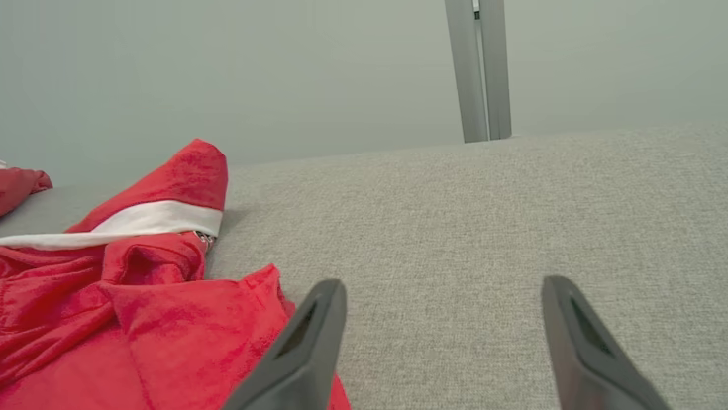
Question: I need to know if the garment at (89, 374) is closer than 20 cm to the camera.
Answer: no

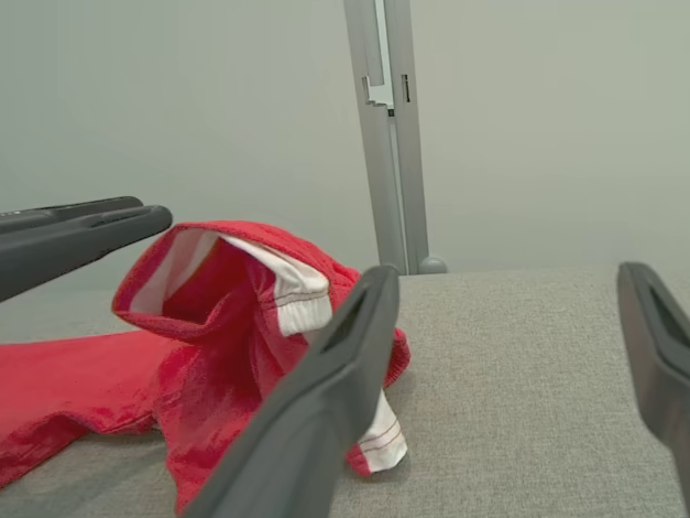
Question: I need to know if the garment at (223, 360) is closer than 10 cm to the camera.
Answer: no

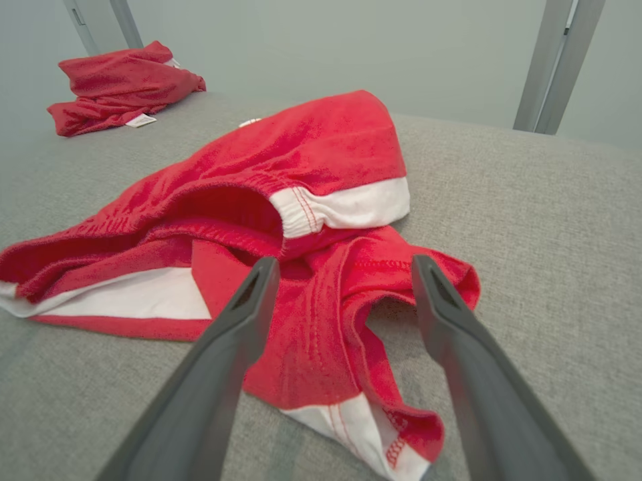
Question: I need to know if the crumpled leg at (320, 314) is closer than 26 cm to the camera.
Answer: yes

